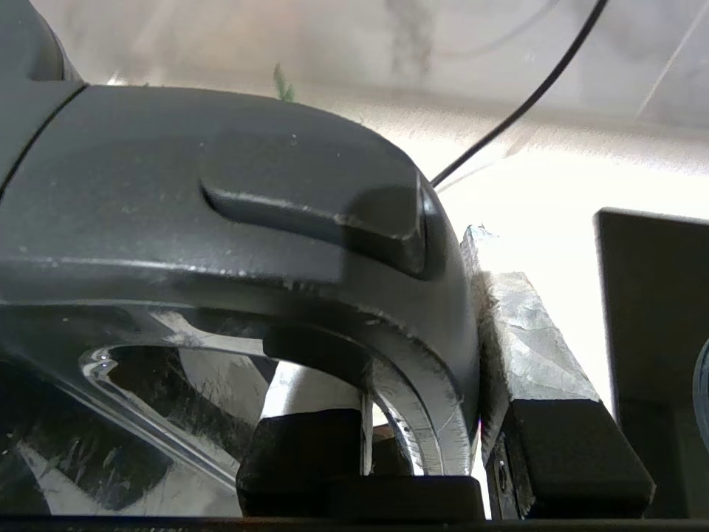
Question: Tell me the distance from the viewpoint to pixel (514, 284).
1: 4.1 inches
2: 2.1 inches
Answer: 1

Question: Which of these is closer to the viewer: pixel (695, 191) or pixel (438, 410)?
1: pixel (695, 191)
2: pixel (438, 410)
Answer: 2

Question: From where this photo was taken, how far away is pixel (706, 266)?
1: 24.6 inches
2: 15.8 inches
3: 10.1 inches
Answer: 2

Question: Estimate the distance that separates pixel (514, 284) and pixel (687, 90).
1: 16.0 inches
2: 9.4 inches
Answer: 1

